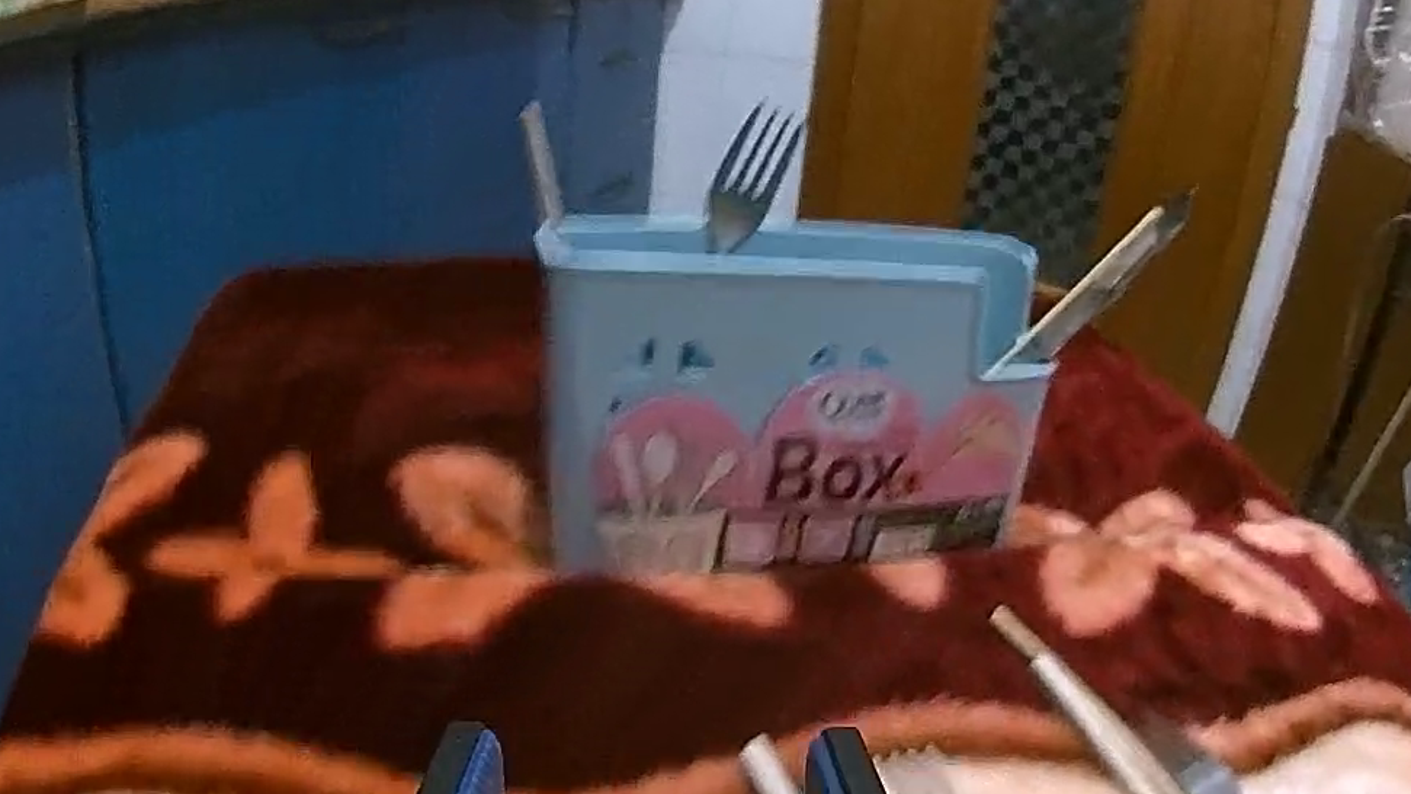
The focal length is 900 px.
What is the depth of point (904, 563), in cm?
32.9
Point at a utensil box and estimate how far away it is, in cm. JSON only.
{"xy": [807, 396], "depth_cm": 28.9}
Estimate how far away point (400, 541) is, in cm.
33.4
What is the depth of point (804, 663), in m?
0.277
